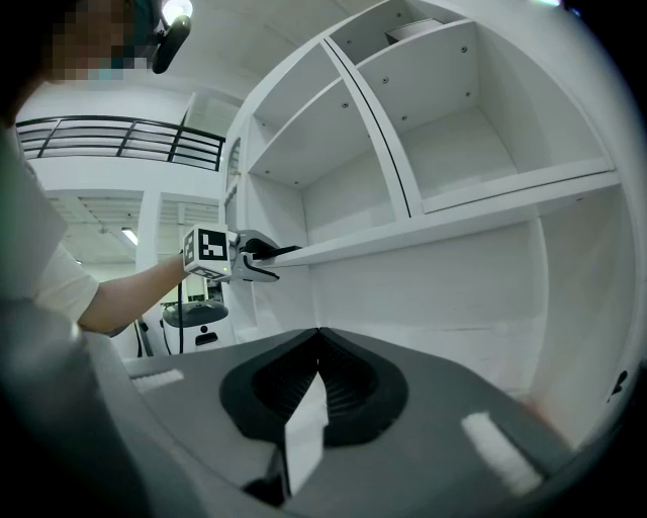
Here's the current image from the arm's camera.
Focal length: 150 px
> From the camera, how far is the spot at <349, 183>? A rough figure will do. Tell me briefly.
47 cm.
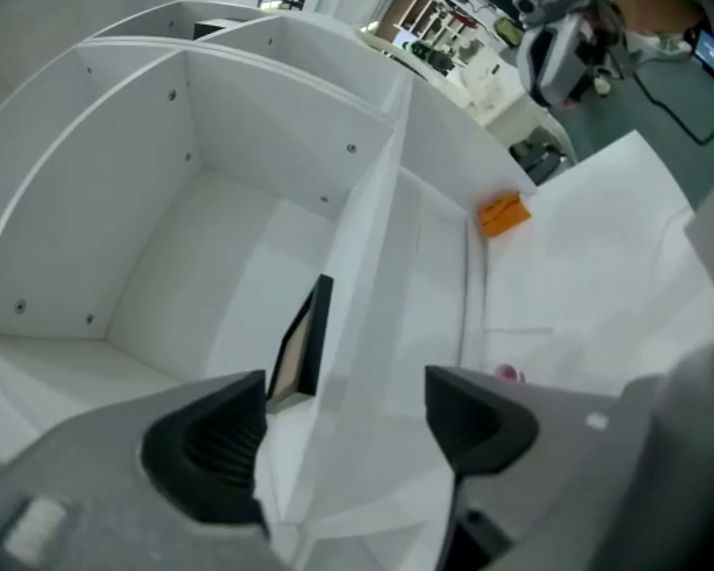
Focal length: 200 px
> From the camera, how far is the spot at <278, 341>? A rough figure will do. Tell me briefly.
33 cm.
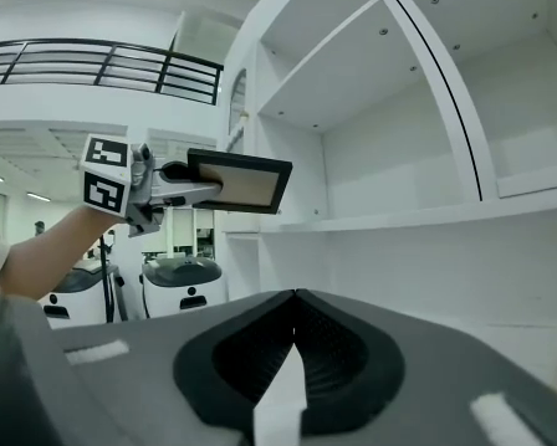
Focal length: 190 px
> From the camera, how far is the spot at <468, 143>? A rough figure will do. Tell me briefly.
11 cm.
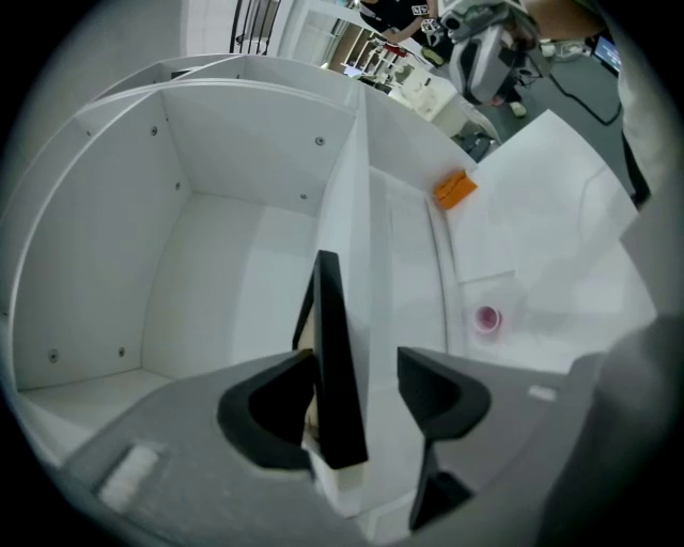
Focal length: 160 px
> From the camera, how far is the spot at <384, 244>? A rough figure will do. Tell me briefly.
45 cm.
